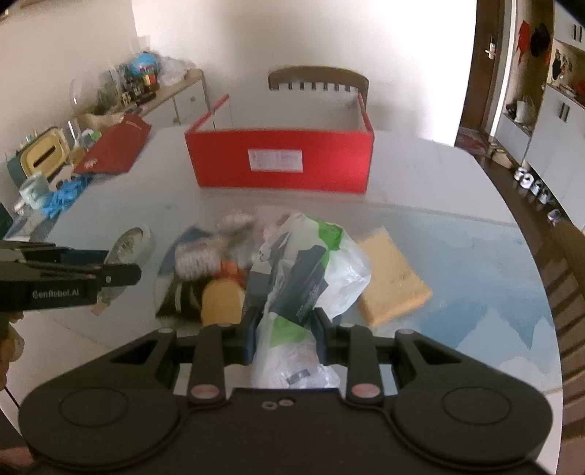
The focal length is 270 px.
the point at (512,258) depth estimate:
30.7 centimeters
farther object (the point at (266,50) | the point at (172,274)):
the point at (266,50)
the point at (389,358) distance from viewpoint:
8.5 centimeters
